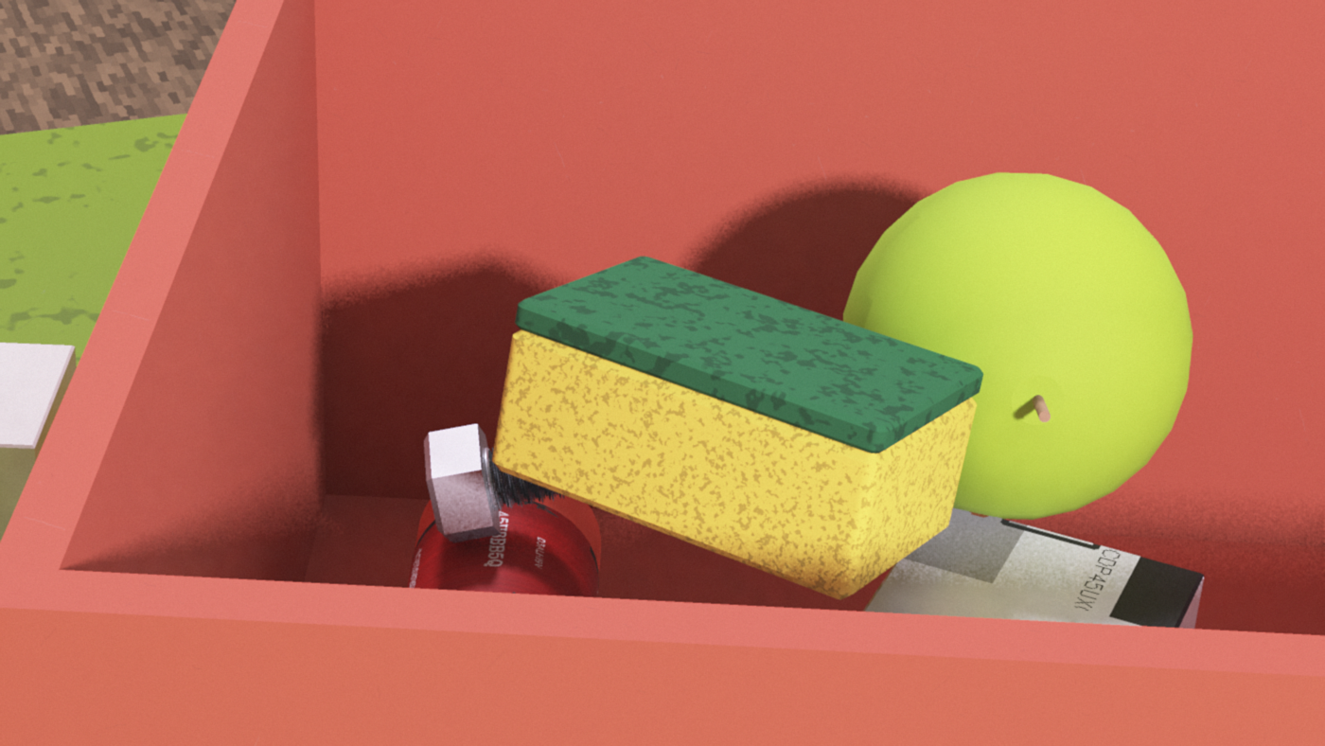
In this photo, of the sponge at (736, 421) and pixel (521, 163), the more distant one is pixel (521, 163).
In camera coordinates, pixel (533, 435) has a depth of 54.6 centimeters.
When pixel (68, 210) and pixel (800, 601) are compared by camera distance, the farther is pixel (68, 210).
